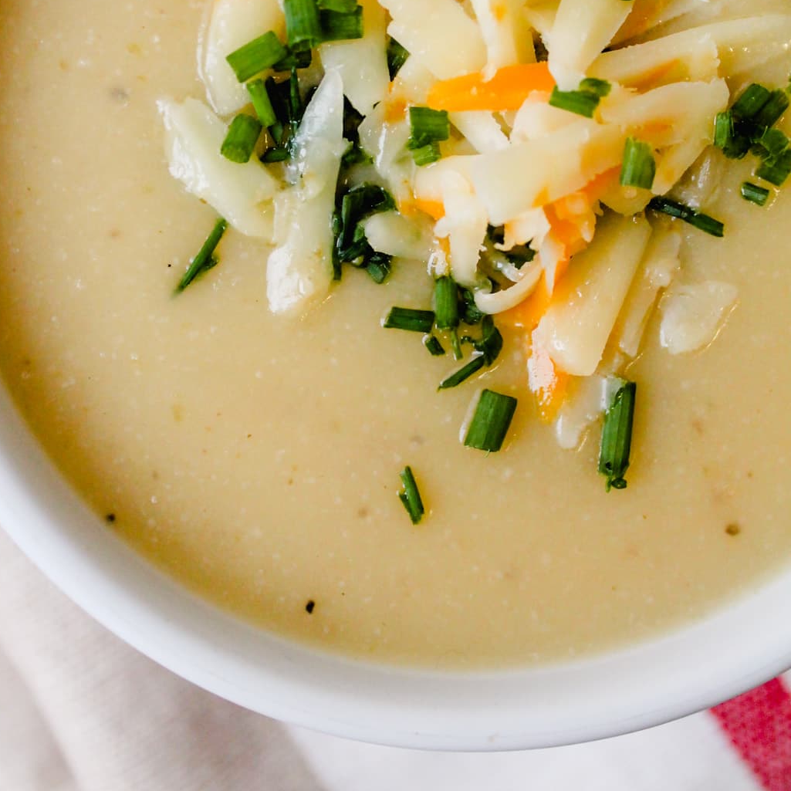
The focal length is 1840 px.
How wide do my fingers need to spread to hold the green herb garnish at pixel [616, 436]?
0.3 cm
I need the length of the green herb garnish at pixel [616, 436].
A: 1.3 cm
B: 2.6 cm
A
How far away does the green herb garnish at pixel [616, 436] sit from the point where this was shot?
A: 21.8 cm
B: 13.7 cm
C: 8.6 cm
A
